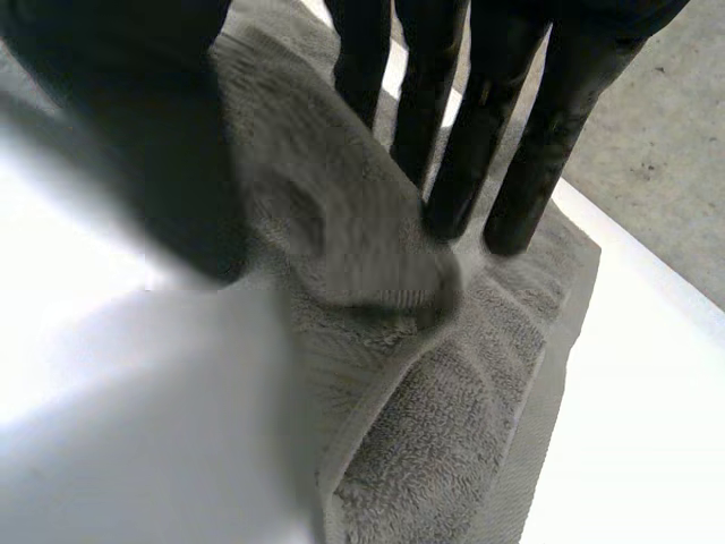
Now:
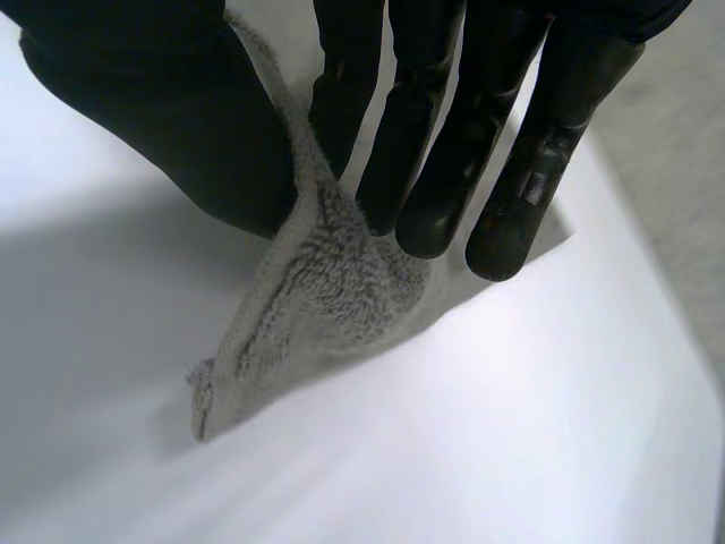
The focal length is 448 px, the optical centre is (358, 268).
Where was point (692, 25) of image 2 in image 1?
[675, 102]
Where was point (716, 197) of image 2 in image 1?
out of view
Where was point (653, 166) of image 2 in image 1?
[696, 232]
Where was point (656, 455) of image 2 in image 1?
out of view
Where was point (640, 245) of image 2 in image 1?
[723, 315]
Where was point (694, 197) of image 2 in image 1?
out of view
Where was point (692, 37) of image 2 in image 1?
[680, 112]
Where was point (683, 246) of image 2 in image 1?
out of view
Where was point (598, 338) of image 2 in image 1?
out of view
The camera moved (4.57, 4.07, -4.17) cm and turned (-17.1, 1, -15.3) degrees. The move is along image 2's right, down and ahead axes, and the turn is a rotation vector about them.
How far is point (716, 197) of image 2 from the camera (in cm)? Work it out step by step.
Same point in image 1: out of view, so can't triangulate
Estimated depth: about 54.9 cm
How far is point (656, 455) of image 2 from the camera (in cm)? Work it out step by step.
Same point in image 1: out of view, so can't triangulate
Estimated depth: about 39.8 cm
